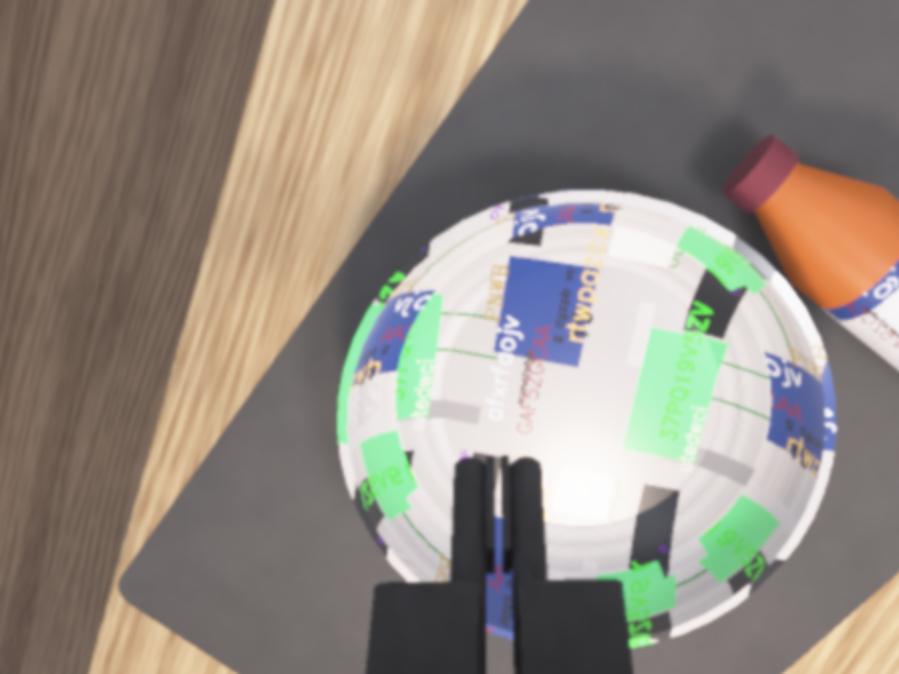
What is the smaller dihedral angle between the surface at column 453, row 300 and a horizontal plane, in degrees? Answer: 36 deg.
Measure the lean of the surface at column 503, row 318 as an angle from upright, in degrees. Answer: 90 deg.
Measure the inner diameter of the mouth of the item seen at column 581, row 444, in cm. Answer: 20.3 cm.
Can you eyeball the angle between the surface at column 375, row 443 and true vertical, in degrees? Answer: 24 deg.
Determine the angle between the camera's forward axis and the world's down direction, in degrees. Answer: 18 deg.
